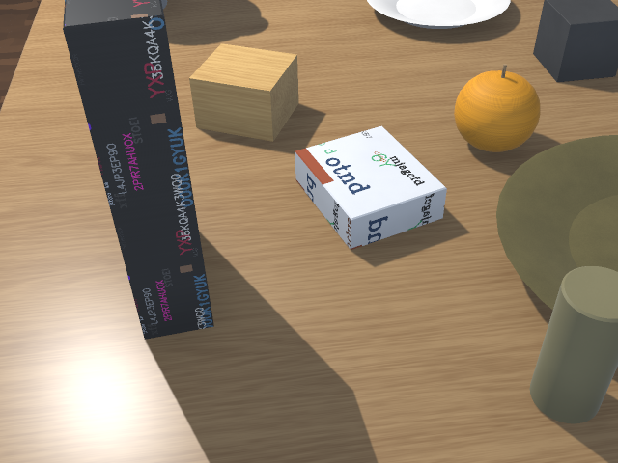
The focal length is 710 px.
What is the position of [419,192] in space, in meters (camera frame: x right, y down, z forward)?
(0.070, -0.025, 0.453)

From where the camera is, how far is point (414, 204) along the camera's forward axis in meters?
0.452

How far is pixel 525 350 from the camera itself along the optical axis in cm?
38.9

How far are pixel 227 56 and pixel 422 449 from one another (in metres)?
0.346

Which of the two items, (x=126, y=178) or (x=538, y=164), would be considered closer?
(x=126, y=178)

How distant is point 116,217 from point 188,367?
0.096m

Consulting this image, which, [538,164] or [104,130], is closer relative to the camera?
[104,130]

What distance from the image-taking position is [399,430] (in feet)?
1.157

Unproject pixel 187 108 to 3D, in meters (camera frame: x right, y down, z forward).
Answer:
(-0.101, -0.102, 0.586)

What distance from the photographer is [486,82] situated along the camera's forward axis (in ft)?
1.643

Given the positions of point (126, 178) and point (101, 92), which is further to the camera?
point (126, 178)

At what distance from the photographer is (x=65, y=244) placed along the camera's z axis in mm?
461

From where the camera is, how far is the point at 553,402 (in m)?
0.348

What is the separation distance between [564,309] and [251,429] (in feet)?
0.528

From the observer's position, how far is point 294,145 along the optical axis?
54.3cm

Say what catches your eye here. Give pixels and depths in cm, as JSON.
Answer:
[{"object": "block", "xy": [581, 39], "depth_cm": 58.1}, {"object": "box", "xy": [369, 186], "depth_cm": 45.8}]

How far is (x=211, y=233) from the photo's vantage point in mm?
467

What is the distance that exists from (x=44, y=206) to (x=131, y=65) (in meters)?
0.234
